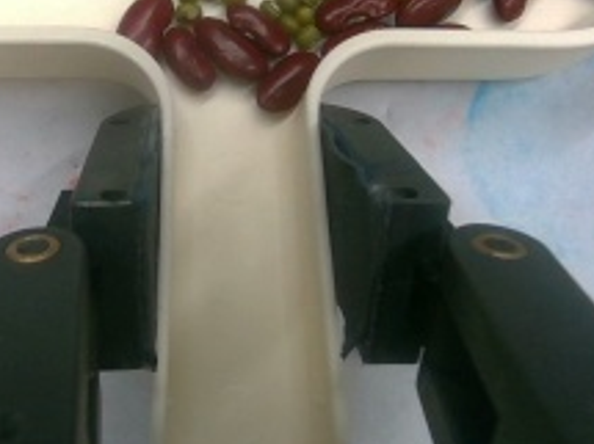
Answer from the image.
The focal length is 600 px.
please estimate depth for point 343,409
9.7 centimeters

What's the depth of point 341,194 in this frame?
8.6 centimeters

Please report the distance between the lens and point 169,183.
9.5 centimeters

